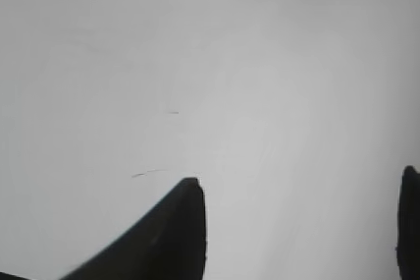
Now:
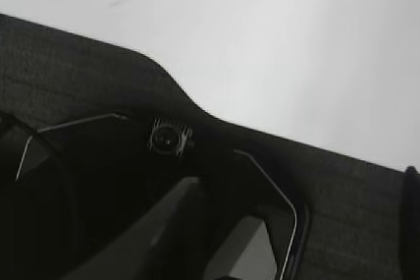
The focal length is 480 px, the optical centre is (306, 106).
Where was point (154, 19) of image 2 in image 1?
out of view
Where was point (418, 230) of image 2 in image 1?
on the gripper
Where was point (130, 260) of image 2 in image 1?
on the gripper
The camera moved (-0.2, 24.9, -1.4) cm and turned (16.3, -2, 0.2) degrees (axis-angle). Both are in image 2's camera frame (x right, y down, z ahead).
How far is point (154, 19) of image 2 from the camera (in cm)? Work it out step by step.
In image 1: out of view, so can't triangulate
Depth by eye: about 28.6 cm
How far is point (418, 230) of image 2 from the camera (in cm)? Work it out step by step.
In image 1: it moves with the camera, so can't triangulate
Depth by eye: about 10.5 cm
